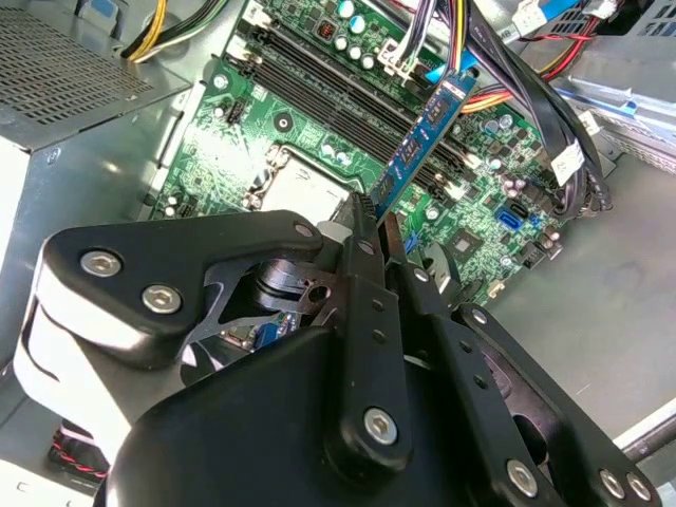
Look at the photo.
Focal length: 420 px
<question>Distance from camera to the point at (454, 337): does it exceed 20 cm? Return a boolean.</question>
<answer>False</answer>
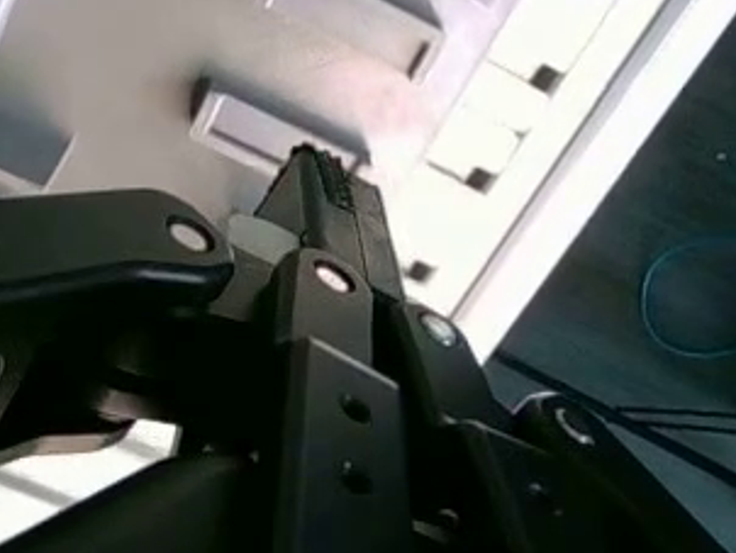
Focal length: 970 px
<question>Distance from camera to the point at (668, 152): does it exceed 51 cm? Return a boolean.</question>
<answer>True</answer>
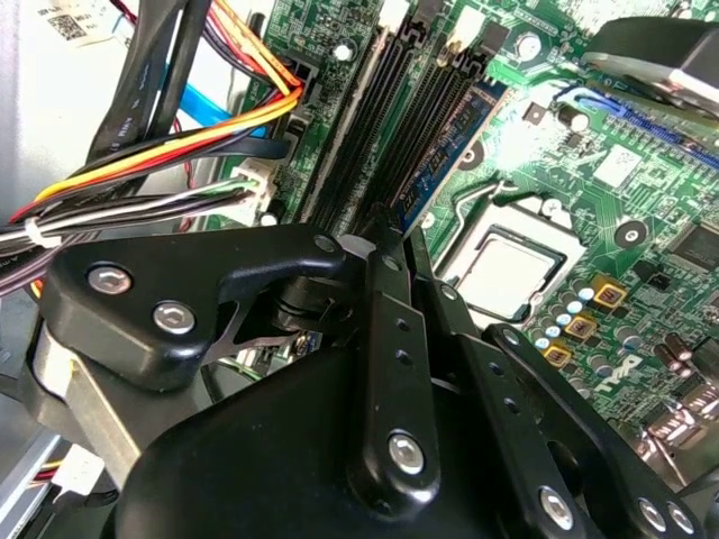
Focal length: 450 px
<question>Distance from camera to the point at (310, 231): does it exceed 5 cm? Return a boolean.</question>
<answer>True</answer>
